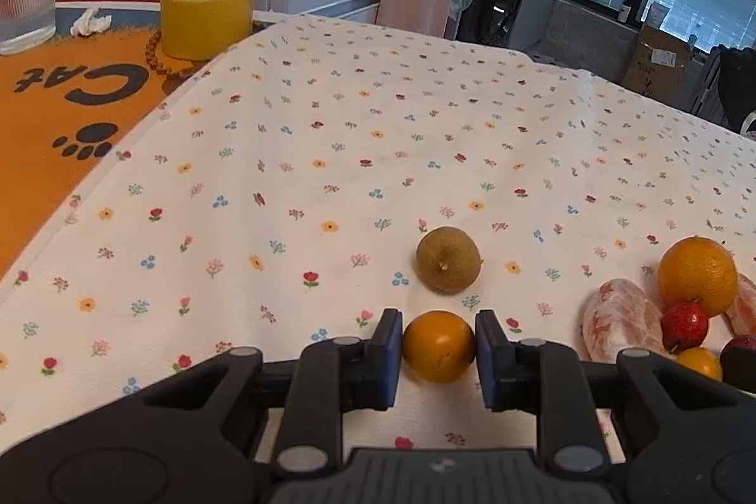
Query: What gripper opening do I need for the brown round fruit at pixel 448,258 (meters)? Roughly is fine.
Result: 0.03
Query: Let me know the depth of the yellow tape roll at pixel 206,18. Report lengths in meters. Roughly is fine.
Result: 0.30
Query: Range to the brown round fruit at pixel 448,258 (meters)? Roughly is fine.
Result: 0.19
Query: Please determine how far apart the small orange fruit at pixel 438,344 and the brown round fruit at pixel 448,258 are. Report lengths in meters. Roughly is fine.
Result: 0.06
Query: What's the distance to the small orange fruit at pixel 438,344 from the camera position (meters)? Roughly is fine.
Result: 0.14
